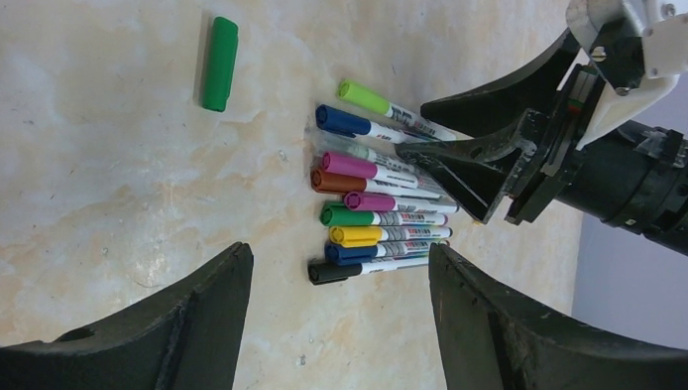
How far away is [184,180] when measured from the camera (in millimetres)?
200

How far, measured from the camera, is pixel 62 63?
0.527 ft

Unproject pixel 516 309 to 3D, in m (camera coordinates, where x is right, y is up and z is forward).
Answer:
(0.036, -0.024, 0.089)

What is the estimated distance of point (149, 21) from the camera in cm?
18.2

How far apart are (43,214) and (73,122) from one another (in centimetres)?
3.7

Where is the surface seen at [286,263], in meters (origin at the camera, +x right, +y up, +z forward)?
(-0.034, -0.040, 0.250)

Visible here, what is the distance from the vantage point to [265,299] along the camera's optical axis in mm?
241

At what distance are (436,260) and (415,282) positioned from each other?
0.737 feet

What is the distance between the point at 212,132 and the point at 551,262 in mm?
542

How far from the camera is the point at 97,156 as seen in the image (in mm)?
172

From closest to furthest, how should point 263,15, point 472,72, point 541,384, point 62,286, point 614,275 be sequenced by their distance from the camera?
point 541,384, point 62,286, point 263,15, point 472,72, point 614,275

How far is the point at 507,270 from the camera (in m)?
0.489

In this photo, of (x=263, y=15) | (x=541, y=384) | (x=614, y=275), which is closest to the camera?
(x=541, y=384)

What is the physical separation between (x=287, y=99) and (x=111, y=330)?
183 mm

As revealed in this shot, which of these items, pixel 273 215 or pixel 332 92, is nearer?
pixel 273 215

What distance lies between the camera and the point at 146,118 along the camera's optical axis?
185mm

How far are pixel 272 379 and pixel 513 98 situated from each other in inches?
8.88

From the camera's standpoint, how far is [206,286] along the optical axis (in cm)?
10.1

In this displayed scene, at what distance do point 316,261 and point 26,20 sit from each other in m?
0.184

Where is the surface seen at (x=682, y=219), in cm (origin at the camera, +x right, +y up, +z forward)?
(17.1, -1.3, 21.6)

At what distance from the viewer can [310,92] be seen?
251 millimetres

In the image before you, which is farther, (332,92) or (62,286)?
(332,92)

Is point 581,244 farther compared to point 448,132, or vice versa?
point 581,244
